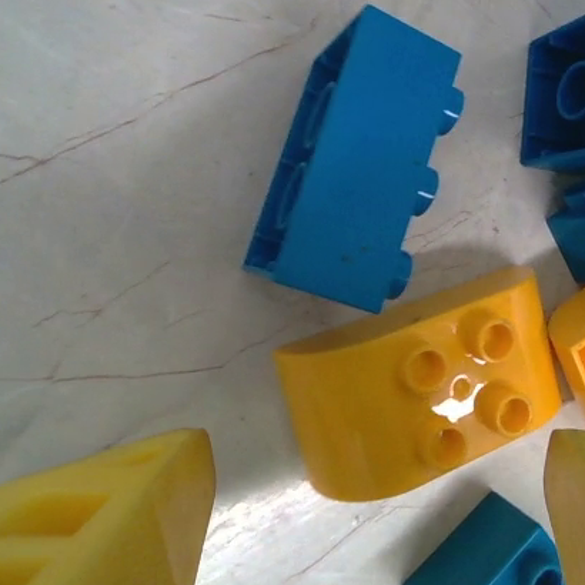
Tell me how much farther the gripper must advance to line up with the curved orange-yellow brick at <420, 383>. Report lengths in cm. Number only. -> 1.7
